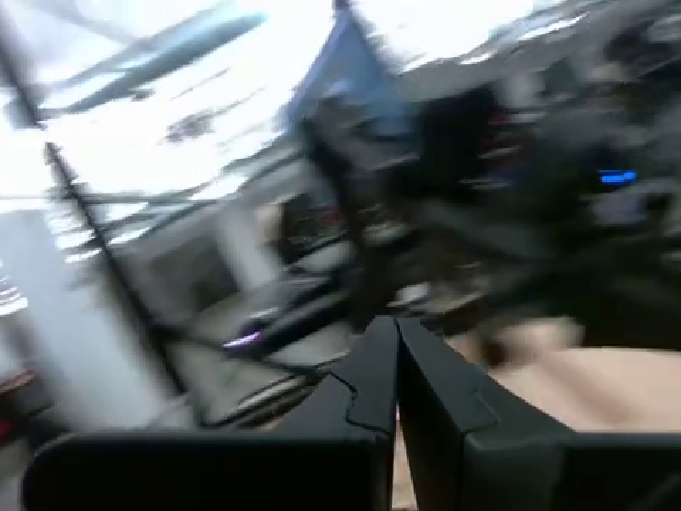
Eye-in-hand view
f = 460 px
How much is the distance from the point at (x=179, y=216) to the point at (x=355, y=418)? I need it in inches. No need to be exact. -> 196 in
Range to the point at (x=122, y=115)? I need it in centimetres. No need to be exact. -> Roughly 437 cm.
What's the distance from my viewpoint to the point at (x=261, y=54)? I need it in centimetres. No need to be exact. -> 446 cm.
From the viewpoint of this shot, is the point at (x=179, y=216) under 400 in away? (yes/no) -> Yes
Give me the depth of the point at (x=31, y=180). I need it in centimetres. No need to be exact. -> 383 cm from the camera.
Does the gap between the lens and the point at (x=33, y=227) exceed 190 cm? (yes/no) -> Yes
